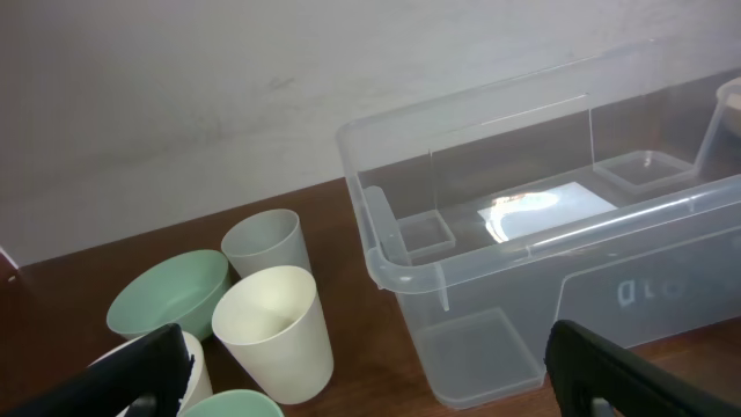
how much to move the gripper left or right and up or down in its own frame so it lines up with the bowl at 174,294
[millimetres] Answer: left 231 / down 209
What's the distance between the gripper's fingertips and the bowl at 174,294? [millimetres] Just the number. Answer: 416
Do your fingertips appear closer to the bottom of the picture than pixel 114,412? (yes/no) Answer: no
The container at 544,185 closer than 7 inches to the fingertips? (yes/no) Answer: no
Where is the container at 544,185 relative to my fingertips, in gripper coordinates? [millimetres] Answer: right 209 / down 103 / forward 351
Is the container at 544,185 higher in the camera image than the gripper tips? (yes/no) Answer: yes
